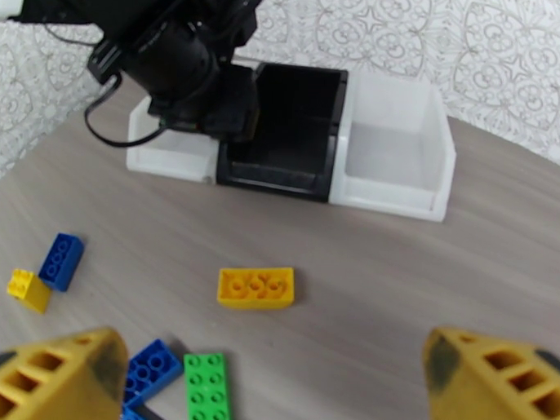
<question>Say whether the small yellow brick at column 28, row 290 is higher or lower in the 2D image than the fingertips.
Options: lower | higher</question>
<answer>higher</answer>
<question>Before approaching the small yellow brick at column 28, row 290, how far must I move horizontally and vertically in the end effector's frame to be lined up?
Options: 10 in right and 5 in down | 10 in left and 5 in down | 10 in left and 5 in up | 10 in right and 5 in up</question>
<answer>10 in left and 5 in down</answer>
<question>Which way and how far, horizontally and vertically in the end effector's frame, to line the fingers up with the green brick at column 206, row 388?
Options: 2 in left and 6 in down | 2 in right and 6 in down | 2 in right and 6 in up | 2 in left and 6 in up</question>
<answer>2 in left and 6 in down</answer>
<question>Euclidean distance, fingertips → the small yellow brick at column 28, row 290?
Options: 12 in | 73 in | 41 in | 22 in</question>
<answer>12 in</answer>
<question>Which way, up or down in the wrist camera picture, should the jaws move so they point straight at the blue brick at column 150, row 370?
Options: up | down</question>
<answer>down</answer>
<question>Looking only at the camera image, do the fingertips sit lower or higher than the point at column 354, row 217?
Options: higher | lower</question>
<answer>lower</answer>
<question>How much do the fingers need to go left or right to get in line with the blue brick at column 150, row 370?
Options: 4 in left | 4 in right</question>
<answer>4 in left</answer>
